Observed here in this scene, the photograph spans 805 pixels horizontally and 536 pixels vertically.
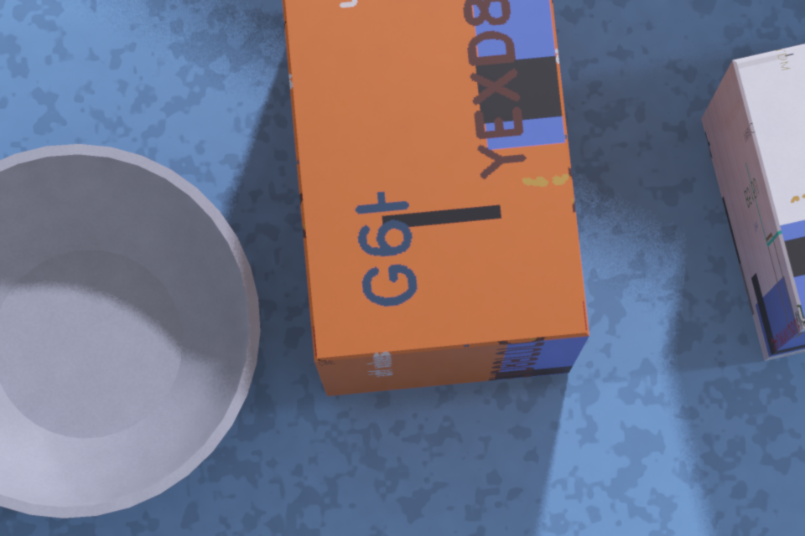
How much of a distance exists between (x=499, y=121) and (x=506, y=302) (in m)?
0.048

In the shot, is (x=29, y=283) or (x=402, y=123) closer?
(x=402, y=123)

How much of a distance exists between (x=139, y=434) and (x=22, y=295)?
0.054 m

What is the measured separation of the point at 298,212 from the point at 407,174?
8.7cm

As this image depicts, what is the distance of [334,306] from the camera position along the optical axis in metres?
0.568

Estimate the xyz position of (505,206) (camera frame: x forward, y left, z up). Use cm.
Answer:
(57.2, -2.6, 1.6)

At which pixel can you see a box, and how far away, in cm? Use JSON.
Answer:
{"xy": [434, 192], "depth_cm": 57.2}

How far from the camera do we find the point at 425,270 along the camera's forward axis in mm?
569

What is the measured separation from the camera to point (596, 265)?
65.0cm

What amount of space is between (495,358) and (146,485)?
104 mm

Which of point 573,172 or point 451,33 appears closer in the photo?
point 451,33

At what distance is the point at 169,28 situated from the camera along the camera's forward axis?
2.175 ft

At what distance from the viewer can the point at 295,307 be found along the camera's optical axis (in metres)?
0.649

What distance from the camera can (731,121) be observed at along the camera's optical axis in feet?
2.006

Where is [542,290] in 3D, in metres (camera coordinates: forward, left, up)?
(0.568, -0.036, -0.006)

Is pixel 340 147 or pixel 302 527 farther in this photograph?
pixel 302 527

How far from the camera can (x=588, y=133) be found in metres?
0.657

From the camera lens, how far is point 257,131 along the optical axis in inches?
25.89
